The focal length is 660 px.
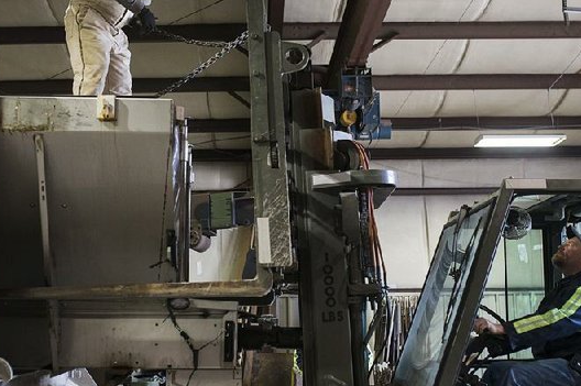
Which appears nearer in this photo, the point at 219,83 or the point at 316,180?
the point at 316,180

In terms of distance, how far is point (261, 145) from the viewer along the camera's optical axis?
10.9 feet

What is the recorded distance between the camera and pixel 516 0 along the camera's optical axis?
338 inches

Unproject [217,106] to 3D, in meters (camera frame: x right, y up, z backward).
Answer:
(-1.27, 1.50, -11.42)

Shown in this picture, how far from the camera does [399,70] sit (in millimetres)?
10448

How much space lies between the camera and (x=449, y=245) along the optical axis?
14.3 feet

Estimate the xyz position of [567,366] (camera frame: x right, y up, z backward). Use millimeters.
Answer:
(1577, -994, -3879)

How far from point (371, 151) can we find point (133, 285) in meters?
10.9

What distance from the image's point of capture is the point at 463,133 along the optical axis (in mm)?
12946

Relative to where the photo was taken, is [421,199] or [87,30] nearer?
[87,30]

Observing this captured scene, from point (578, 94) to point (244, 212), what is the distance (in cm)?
865

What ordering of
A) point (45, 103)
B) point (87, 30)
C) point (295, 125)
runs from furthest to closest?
point (87, 30) → point (295, 125) → point (45, 103)

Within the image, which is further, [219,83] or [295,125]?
[219,83]

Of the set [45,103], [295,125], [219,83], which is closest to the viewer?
[45,103]

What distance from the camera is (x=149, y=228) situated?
3630 mm

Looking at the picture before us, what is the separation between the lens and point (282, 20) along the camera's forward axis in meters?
8.20

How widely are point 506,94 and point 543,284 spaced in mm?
6980

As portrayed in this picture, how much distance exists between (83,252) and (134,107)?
36.2 inches

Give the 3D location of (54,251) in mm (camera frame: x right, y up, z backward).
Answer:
(-1303, -322, -3587)

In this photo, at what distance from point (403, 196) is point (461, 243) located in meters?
9.76

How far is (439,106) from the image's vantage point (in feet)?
38.7

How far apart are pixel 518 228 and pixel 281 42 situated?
1.83 meters

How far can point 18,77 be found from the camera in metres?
9.70
